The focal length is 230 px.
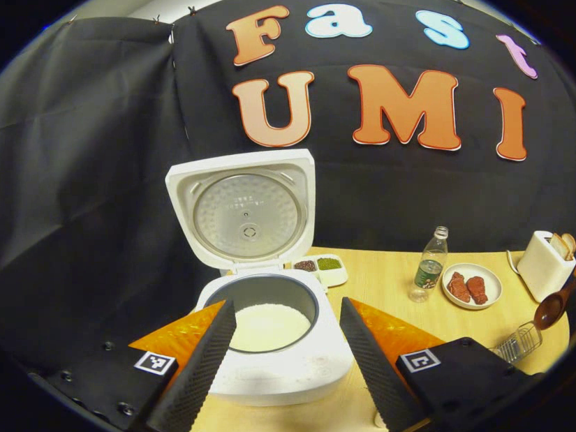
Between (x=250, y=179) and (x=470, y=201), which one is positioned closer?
(x=250, y=179)

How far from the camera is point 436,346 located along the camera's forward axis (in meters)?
0.06

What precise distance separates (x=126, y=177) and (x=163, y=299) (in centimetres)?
59.8

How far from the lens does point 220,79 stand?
76.1cm

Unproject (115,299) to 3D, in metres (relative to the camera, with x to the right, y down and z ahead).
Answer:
(-0.610, 0.338, 0.561)

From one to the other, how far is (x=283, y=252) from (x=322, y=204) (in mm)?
394

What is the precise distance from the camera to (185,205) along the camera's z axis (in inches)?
13.75

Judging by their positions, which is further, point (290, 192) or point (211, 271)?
point (211, 271)

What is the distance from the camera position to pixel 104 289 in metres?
0.52

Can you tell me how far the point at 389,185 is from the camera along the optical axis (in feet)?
2.12

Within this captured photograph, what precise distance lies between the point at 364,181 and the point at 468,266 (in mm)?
459

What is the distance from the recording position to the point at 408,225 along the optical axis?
676 mm

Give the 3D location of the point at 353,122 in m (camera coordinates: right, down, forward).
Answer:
(0.202, -0.326, 0.609)

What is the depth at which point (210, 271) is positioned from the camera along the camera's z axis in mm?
1152

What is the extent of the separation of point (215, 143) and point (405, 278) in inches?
37.08

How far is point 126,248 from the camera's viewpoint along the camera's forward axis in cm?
64.4

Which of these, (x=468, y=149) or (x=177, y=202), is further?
(x=468, y=149)
